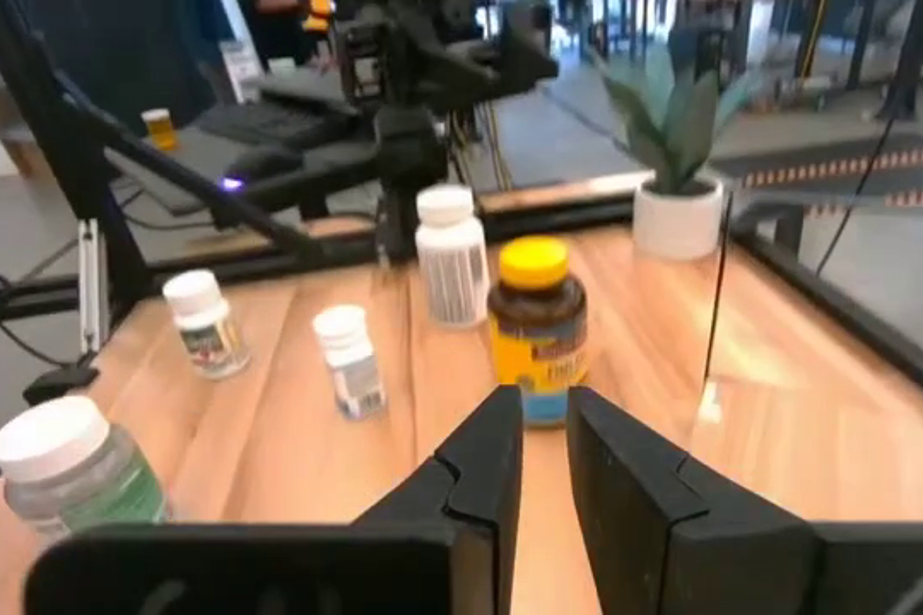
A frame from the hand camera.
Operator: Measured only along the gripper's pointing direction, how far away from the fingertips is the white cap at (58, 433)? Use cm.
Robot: roughly 15.7 centimeters
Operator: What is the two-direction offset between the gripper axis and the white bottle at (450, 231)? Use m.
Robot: 0.054 meters to the left, 0.053 meters down
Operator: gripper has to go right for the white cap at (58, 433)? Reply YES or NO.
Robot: NO
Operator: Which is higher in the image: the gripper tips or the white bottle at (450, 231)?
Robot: the white bottle at (450, 231)
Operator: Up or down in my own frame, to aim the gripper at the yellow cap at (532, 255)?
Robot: down
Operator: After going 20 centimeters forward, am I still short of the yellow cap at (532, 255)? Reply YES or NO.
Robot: YES
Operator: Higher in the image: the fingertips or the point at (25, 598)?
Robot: the fingertips
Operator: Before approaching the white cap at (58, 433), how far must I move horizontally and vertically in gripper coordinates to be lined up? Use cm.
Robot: 24.7 centimeters to the left, 10.9 centimeters down
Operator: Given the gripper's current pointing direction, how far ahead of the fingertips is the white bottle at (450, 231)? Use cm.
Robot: roughly 40.1 centimeters
